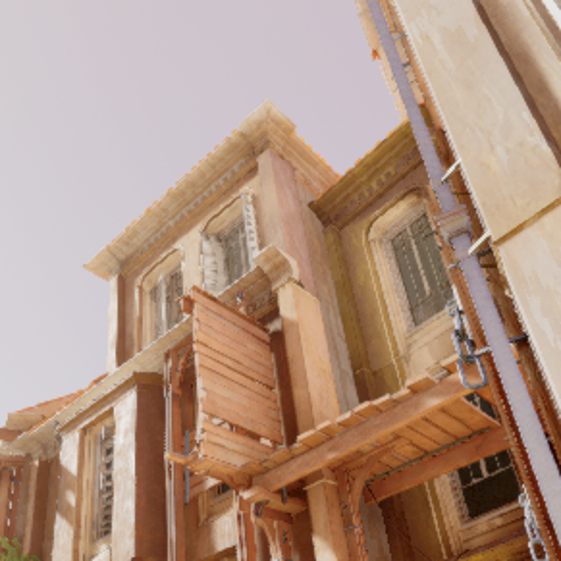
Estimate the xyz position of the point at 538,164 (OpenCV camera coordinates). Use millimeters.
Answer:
(1562, -660, 3825)

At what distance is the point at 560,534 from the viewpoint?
9.39 feet

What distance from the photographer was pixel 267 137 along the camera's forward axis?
1405 cm

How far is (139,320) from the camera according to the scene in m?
14.8

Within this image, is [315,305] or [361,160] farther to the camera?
[361,160]

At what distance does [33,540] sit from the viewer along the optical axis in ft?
43.9

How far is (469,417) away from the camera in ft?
26.7

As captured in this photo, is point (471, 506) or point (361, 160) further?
point (361, 160)

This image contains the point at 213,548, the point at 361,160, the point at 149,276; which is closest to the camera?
the point at 213,548

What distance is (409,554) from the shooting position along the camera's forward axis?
29.6 ft

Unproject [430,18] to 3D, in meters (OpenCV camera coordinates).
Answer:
(1.20, -1.98, 5.29)

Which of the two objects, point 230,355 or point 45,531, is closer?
point 230,355

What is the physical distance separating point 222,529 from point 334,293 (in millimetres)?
5305

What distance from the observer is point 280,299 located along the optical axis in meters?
11.2

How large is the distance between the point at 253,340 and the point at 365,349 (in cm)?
233

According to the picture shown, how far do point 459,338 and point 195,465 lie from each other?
5174 millimetres

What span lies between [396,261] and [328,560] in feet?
22.5

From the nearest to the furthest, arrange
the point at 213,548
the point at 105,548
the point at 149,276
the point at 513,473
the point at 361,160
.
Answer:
the point at 513,473, the point at 213,548, the point at 105,548, the point at 361,160, the point at 149,276

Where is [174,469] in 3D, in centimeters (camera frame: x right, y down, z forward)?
(-195, 352, 1104)

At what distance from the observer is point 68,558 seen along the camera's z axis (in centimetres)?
1160

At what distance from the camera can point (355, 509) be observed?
834 cm

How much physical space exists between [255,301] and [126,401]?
351cm

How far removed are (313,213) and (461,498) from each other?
288 inches
